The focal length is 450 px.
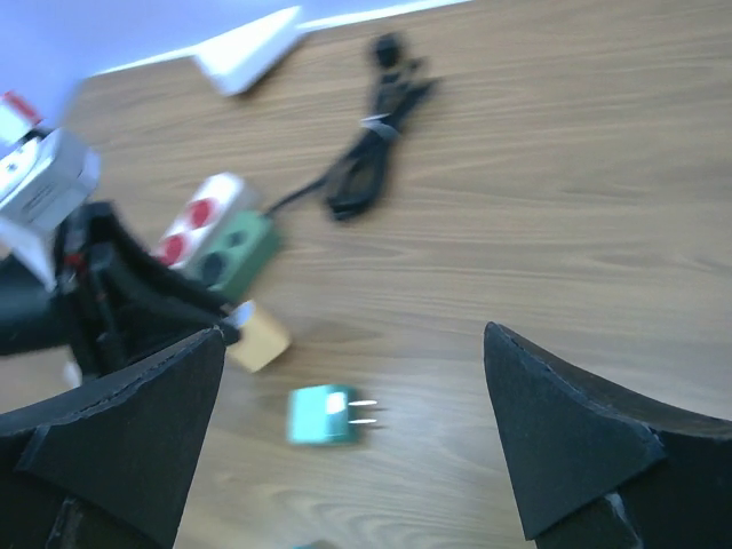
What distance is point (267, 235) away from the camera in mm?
419

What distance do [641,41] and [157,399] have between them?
459 millimetres

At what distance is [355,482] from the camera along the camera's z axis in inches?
12.51

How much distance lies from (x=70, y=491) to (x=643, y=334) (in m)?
0.312

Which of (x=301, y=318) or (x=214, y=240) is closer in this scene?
(x=301, y=318)

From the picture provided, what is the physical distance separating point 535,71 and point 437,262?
0.679ft

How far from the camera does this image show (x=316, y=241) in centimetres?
42.4

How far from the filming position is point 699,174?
317 millimetres

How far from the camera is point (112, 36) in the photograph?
70.7cm

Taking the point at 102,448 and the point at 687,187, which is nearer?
the point at 102,448

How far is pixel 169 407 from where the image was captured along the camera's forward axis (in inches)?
4.36

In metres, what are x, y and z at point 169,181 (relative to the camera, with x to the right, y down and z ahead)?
(-0.244, -0.119, 0.553)

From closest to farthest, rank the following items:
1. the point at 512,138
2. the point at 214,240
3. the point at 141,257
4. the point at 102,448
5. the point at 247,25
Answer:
the point at 102,448 < the point at 141,257 < the point at 512,138 < the point at 214,240 < the point at 247,25

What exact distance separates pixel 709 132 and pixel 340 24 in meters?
0.421

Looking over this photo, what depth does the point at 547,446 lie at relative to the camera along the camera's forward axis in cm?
9.6

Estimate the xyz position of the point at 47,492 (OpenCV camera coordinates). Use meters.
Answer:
(-0.050, 0.033, 0.069)

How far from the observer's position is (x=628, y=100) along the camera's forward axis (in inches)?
14.31

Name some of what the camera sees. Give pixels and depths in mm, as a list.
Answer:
- red-buttoned strip (197, 216): 457 mm
